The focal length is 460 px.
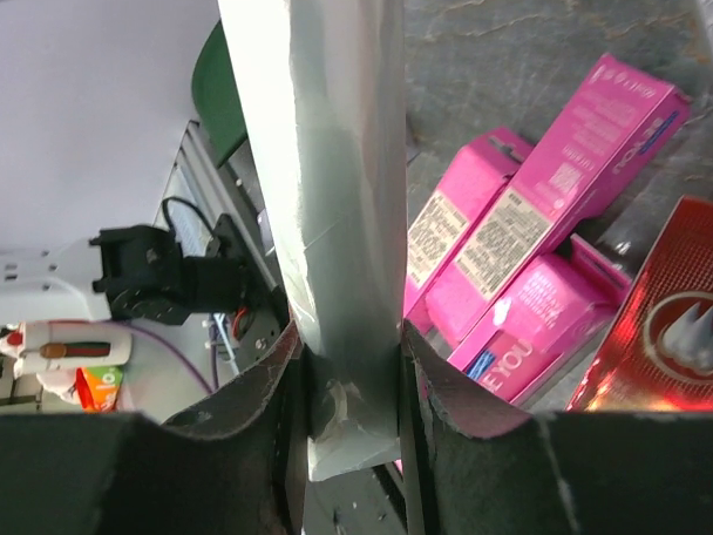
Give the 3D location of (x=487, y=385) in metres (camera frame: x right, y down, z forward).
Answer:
(0.073, 0.066, 0.256)

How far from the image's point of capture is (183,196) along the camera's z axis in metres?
0.693

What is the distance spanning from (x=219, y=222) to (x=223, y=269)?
0.106 meters

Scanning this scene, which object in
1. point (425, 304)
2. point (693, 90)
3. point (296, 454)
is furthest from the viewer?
point (425, 304)

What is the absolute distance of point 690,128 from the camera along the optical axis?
0.211 meters

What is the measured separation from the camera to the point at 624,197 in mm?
231

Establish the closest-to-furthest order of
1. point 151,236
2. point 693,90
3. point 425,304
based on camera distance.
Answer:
point 693,90, point 425,304, point 151,236

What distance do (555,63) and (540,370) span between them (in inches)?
6.89

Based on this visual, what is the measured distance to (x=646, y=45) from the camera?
227mm

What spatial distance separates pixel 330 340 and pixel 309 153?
0.151 feet

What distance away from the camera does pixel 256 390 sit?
0.292 ft

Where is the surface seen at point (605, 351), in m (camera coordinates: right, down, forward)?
(0.109, 0.037, 0.197)

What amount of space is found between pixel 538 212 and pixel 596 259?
0.036 metres

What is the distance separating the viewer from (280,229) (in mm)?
101

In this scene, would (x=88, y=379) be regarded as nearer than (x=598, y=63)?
No

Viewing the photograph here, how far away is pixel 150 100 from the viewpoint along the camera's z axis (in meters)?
0.644

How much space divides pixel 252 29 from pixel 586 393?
198mm

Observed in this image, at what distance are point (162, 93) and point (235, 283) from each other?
1.107ft

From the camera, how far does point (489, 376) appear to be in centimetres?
25.5

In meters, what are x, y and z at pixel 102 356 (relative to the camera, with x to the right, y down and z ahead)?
(-0.439, 0.153, 0.792)

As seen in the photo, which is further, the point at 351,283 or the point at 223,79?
the point at 223,79

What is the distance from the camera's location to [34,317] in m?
0.393

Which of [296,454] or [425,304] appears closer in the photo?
[296,454]
